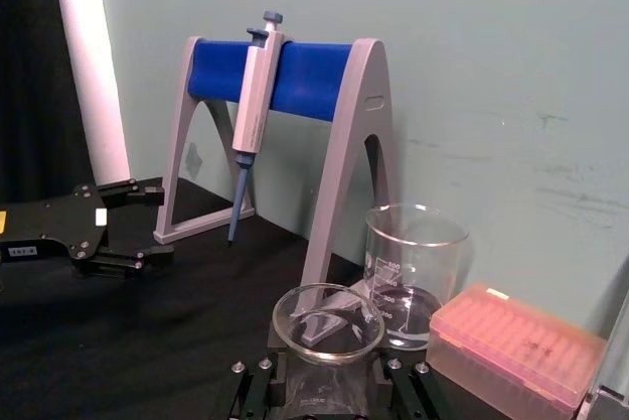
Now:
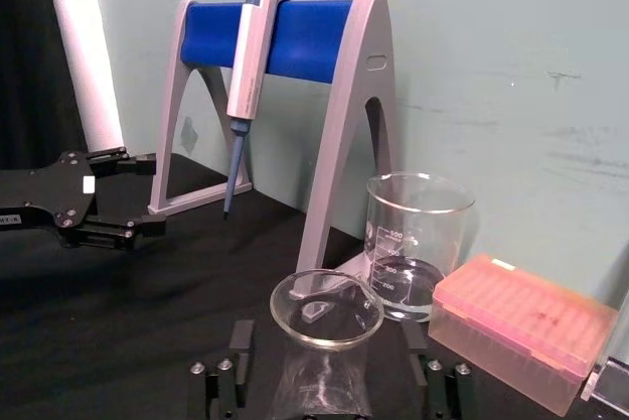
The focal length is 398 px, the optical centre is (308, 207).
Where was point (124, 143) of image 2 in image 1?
[129, 165]
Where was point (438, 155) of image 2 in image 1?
[434, 187]
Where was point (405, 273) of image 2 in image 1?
[403, 301]
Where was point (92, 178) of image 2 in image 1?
[104, 211]
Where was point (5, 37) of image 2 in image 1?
[19, 66]
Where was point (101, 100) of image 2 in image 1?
[107, 124]
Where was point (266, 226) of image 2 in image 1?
[268, 252]
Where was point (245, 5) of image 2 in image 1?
[250, 47]
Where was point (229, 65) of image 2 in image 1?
[235, 101]
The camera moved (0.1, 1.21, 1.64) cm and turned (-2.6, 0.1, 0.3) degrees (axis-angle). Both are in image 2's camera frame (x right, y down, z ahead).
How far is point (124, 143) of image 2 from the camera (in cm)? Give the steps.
Match in image 1: (129, 165)
Lens distortion: small
With the camera's turn undone = (129, 165) rotated by (2.6, -0.1, -0.3) degrees = (127, 148)
Parallax in y = 148 - 143 = 5 px, too small to triangulate
Estimated depth ≈ 104.2 cm
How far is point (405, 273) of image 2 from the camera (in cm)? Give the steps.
Match in image 1: (403, 301)
Lens distortion: small
With the camera's turn undone = (403, 301) rotated by (2.6, -0.1, -0.3) degrees = (402, 282)
Parallax in y = 282 - 273 = 9 px, too small to triangulate
Estimated depth ≈ 34.9 cm
